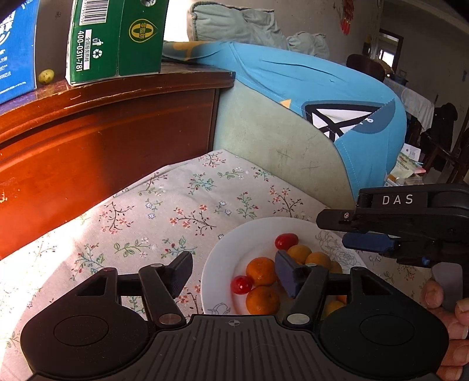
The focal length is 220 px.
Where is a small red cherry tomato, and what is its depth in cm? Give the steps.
Pixel: (241, 285)
Edge pixels: (230, 285), (252, 285)
Apparent size = 252 - 230 = 22 px
True size: about 2.1 cm
Distance = focal length * true size / apparent size = 220 * 2.1 / 22 = 21.0 cm
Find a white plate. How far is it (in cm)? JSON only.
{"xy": [253, 238], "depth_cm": 26.0}
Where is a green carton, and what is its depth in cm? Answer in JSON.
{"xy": [114, 37], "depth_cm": 15.8}
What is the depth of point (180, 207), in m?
0.29
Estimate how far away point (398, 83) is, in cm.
147.9
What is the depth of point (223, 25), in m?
0.46
